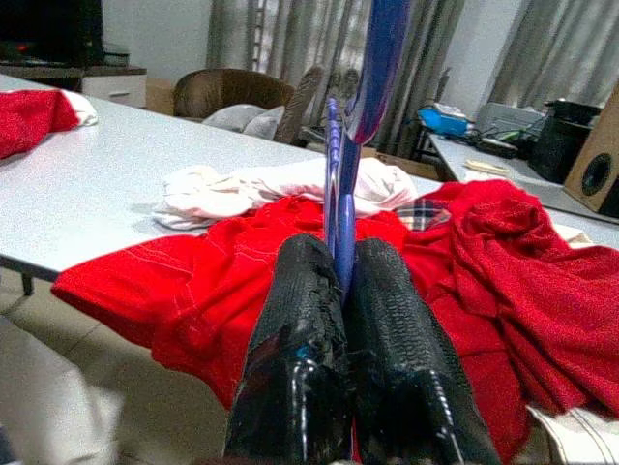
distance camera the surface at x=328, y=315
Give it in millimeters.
~64 millimeters
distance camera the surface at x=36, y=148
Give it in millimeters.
~667 millimeters
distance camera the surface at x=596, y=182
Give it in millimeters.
~1034 millimeters
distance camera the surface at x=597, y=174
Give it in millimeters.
~1038 millimeters
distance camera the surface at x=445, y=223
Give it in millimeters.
~443 millimeters
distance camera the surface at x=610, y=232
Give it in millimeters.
~874 millimeters
